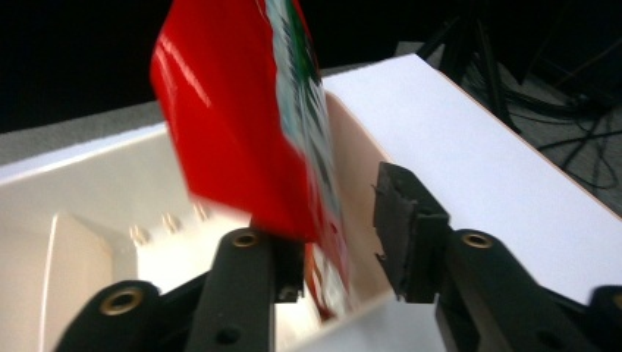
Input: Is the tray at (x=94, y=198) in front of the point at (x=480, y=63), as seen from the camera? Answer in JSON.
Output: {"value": true}
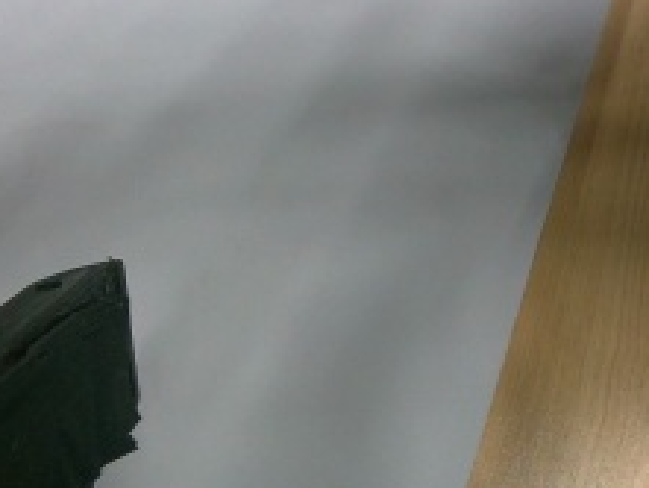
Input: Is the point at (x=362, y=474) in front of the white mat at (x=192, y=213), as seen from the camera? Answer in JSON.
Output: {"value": true}
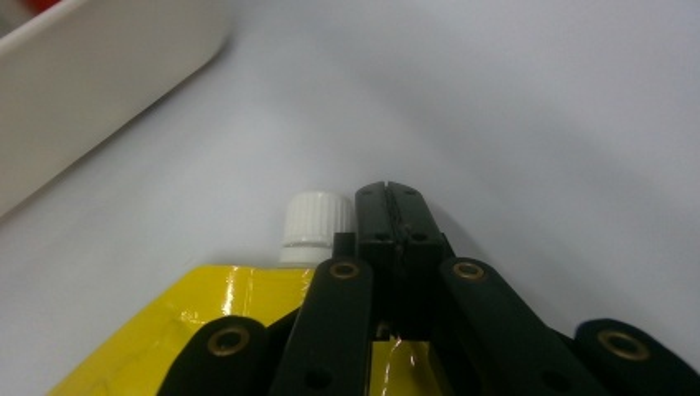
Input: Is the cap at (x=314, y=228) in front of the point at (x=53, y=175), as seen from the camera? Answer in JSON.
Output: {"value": true}
